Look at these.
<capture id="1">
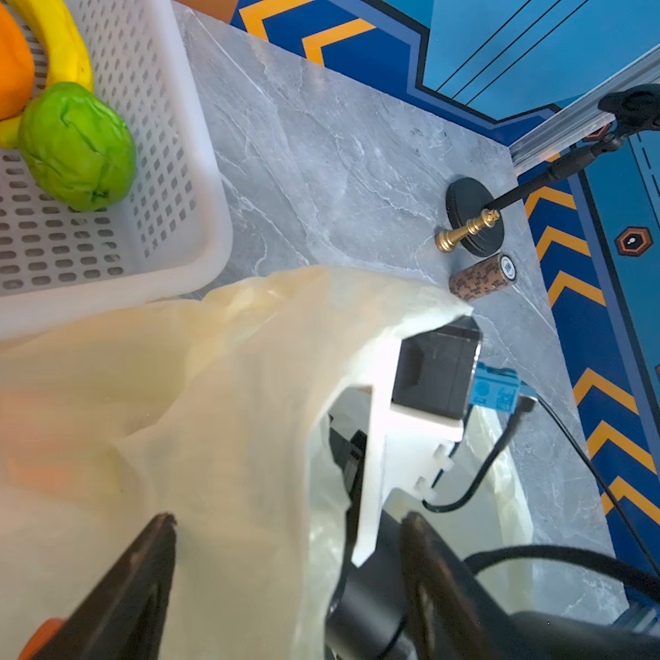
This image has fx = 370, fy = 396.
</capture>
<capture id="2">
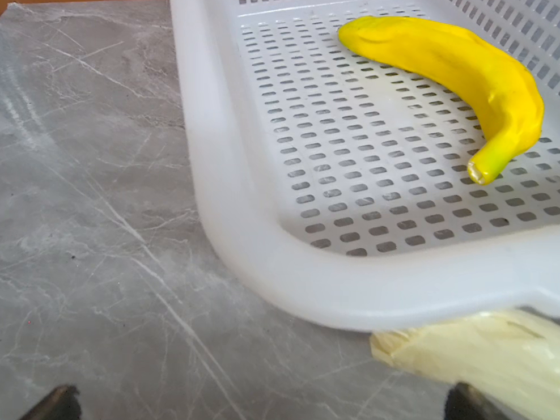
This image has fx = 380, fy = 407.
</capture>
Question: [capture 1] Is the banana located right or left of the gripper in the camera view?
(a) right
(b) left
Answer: b

